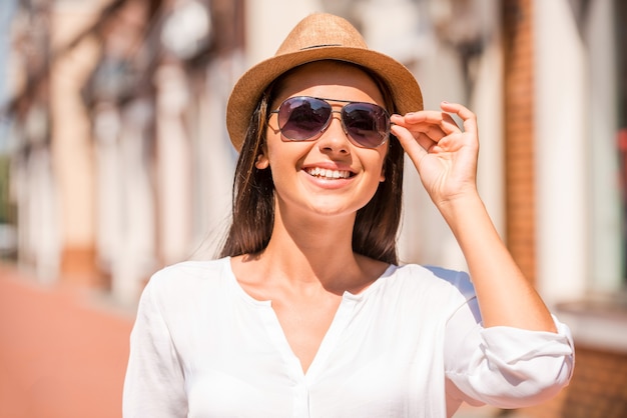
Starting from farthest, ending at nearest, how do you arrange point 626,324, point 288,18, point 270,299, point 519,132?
point 288,18 → point 519,132 → point 626,324 → point 270,299

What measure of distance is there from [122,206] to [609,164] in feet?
40.6

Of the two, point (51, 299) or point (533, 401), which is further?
point (51, 299)

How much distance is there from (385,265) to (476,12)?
148 inches

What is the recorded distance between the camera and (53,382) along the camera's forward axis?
736cm

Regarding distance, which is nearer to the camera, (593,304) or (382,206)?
(382,206)

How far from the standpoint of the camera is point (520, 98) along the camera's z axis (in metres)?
5.40

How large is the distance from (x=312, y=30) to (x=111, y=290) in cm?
1372

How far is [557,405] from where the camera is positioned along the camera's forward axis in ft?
16.6

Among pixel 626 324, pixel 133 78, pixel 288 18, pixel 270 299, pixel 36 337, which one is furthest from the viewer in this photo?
pixel 133 78

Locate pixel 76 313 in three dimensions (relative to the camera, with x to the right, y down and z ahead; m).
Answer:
(-3.91, 1.73, 12.91)

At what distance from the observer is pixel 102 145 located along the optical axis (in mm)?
16500

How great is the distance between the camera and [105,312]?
12.4 m

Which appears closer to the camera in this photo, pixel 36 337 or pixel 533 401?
pixel 533 401

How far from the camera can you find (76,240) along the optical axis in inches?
738

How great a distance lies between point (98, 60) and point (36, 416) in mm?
12013

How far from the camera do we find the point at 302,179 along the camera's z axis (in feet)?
6.60

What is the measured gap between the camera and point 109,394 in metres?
6.65

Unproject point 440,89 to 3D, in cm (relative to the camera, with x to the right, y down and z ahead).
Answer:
(96, -91, 592)

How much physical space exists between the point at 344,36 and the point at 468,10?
12.5ft

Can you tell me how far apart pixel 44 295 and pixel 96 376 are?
10.0 meters

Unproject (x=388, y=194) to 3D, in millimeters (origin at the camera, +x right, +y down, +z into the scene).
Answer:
(222, -43, 2328)

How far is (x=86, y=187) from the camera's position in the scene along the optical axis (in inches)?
731
